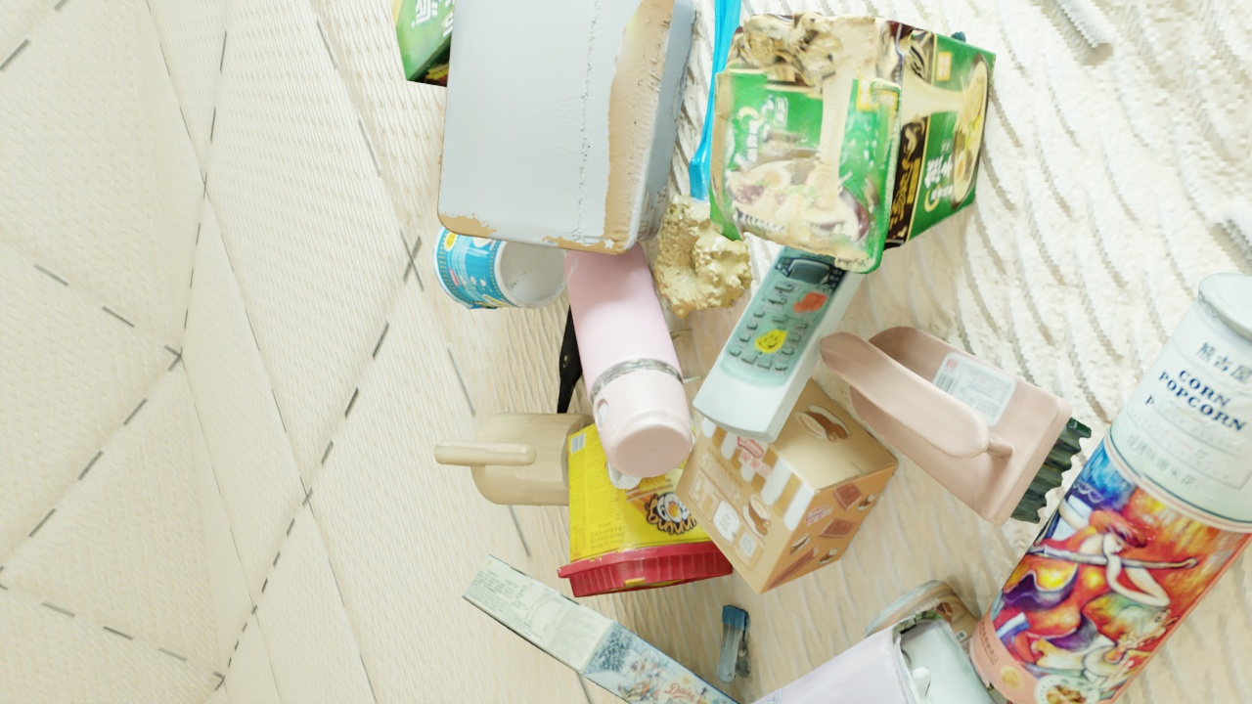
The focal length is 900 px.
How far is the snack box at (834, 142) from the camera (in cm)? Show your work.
Edges: (711, 139), (982, 139)
Physical span parallel to the image plane: about 13.9 cm
Span in the image = 982 - 711 = 271 px
Depth = focal length * physical span / span in the image = 900 * 13.9 / 271 = 46.2 cm
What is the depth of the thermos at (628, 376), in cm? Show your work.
Edges: (602, 253), (653, 477)
Physical span parallel to the image plane: about 16.3 cm
Span in the image = sqrt((653 - 602)^2 + (477 - 253)^2) = 230 px
Depth = focal length * physical span / span in the image = 900 * 16.3 / 230 = 63.8 cm
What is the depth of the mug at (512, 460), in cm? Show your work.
Edges: (434, 456), (590, 418)
Physical span parallel to the image plane: about 13.7 cm
Span in the image = sqrt((590 - 434)^2 + (456 - 418)^2) = 161 px
Depth = focal length * physical span / span in the image = 900 * 13.7 / 161 = 76.6 cm
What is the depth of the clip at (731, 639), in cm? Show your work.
Edges: (731, 605), (731, 682)
Physical span parallel to the image plane: about 5.9 cm
Span in the image = 682 - 605 = 77 px
Depth = focal length * physical span / span in the image = 900 * 5.9 / 77 = 69.0 cm
